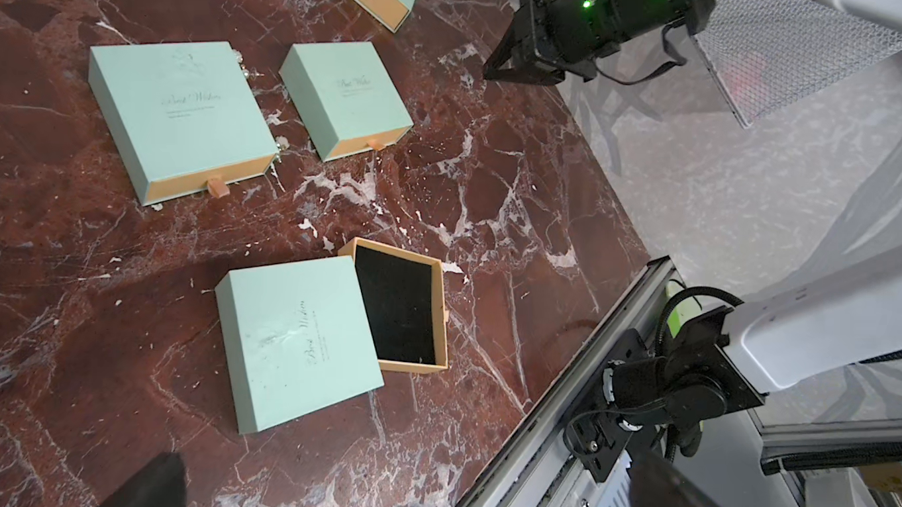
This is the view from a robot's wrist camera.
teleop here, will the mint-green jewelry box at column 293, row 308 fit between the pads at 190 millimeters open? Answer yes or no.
Yes.
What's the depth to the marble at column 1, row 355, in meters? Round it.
The camera is 0.23 meters from the marble at column 1, row 355.
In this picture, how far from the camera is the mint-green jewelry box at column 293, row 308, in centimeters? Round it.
It's about 30 centimeters away.
